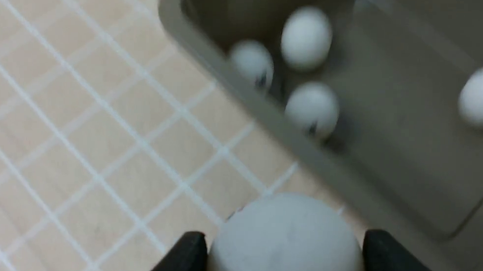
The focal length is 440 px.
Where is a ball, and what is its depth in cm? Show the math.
Location: (306, 34)
Edge pixels: (282, 32), (330, 45)
Size in the image = √((330 − 282)² + (45 − 32)²) = 50 px
Actual size ≈ 3.9 cm
Distance = focal length × actual size ÷ size in the image = 440 × 3.9 ÷ 50 = 34.3 cm
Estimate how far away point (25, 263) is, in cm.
30.1
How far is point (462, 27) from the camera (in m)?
0.366
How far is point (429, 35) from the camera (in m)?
0.388
